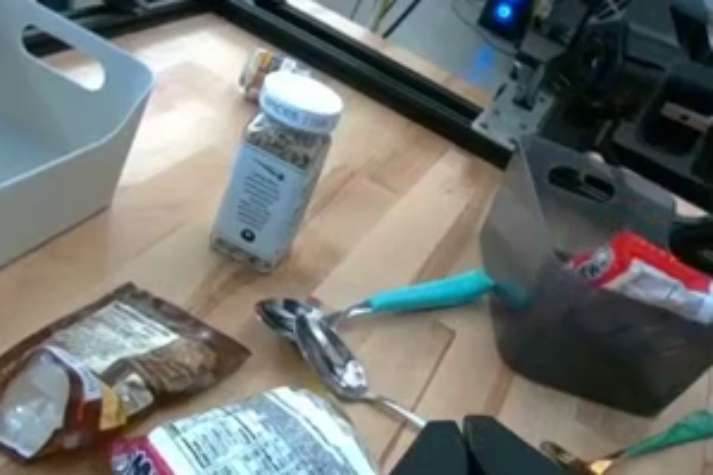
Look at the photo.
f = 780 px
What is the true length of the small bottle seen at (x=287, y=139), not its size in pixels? 11.1 cm
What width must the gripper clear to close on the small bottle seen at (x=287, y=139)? 4.4 cm
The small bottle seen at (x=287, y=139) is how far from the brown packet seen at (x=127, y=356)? 14.3 cm
